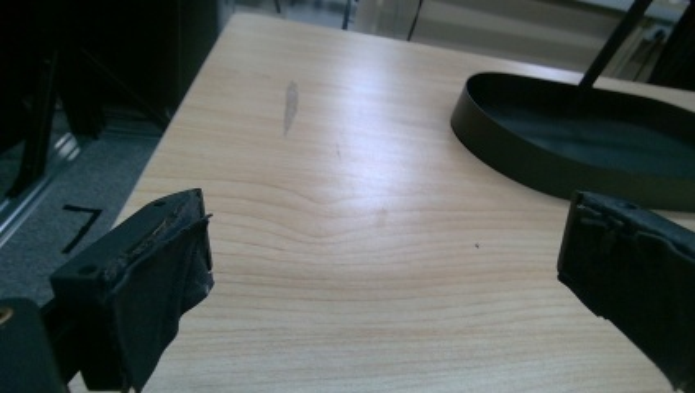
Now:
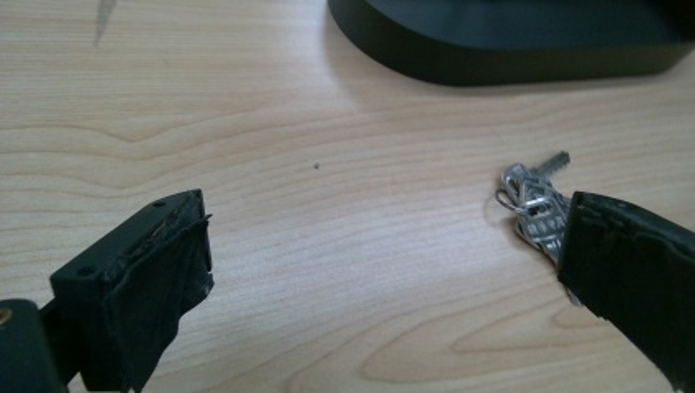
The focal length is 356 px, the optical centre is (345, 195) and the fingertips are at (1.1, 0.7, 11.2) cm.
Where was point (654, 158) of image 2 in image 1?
out of view
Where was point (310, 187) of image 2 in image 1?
[476, 261]
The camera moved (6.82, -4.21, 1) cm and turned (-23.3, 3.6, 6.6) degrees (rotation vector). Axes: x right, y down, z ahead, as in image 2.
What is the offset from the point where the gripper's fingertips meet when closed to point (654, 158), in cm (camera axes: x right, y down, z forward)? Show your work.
Same point in image 1: out of view, so can't triangulate
Depth by eye ≈ 21.7 cm
Right of the camera ≈ 19.1 cm
Down from the camera ≈ -2.3 cm
Offset = (right, down, depth) − fingertips = (19.1, -2.3, 21.7) − (1.1, 0.7, 11.2) = (18.0, -3.0, 10.5) cm
Between the fingers? no
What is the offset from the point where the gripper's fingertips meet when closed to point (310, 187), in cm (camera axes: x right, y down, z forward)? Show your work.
Same point in image 1: (476, 261)
Lens distortion: small
Without the rotation = (476, 261) rotated by (23.3, -3.6, -6.6) degrees = (451, 100)
Disparity in x = 451 − 310 = 141 px
Pixels from centre = 451 − 345 = 106 px
Depth = (focal length × move right − pixels from centre × move ahead) ÷ disparity = (356 × 6.82 − 106 × 1) ÷ 141 = (2427.92 − 106) ÷ 141 = 2321.92 ÷ 141 = 16.5 cm
Right of the camera = (x − centre x) × depth ÷ focal length = (310 − 345) × 16.5 ÷ 356 = -1.6 cm
Down from the camera = (y − centre y) × depth ÷ focal length = (187 − 195) × 16.5 ÷ 356 = -0.4 cm
Offset = (right, down, depth) − fingertips = (-1.6, -0.4, 16.5) − (1.1, 0.7, 11.2) = (-2.7, -1.1, 5.3) cm
Between the fingers? no
